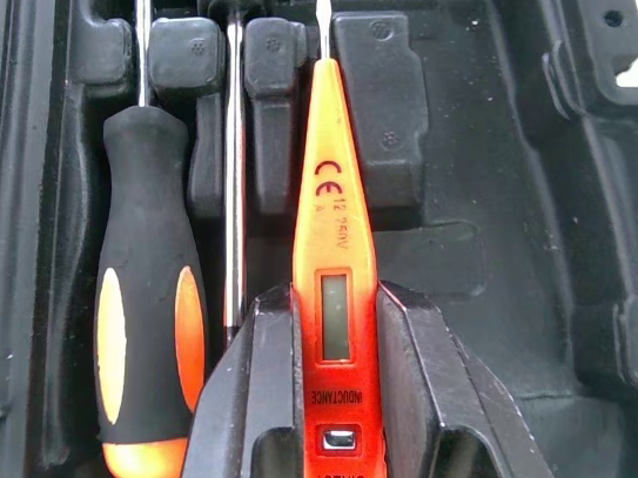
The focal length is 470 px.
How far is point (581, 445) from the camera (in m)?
0.106
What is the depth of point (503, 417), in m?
0.062
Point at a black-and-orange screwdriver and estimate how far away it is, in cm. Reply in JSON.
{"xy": [149, 361], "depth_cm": 9.3}
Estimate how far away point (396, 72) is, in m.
0.108
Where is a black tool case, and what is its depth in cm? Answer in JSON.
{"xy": [517, 173], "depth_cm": 12.0}
